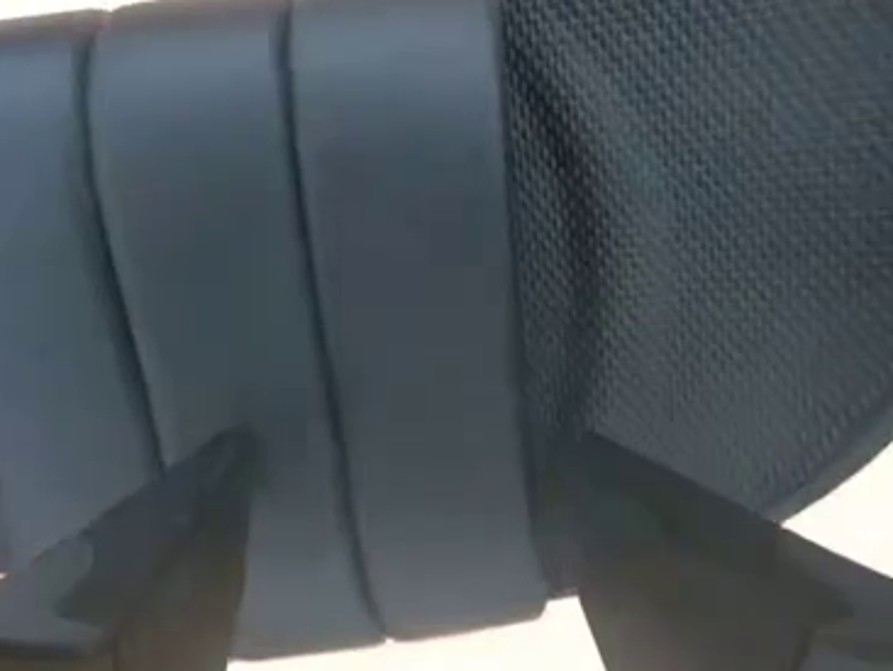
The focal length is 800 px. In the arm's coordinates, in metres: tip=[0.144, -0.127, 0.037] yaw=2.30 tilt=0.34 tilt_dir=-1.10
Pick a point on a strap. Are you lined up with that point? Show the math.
Strap: at (379, 579)
Going straight down, the gripper lands at: (421, 453)
Error right in the picture ≈ -0.006 m
Error up in the picture ≈ -0.022 m
Picture right, in the arm's axes = (cos(yaw), sin(yaw)) = (cos(2.30), sin(2.30)) = (-0.666, 0.746)
Picture up, in the arm's axes = (-sin(yaw), cos(yaw)) = (-0.746, -0.666)
Move = error right × picture right + error up × picture up = -0.006 × (-0.666, 0.746) + (-0.022) × (-0.746, -0.666) = (0.020, 0.010) m
Target = tip + move = (0.144, -0.127) + (0.020, 0.010) = (0.164, -0.117) m
Length of the move = √(0.020² + 0.010²) = 0.022 m
Lined up (within 0.02 m)? 0.022 ≥ 0.02, so no
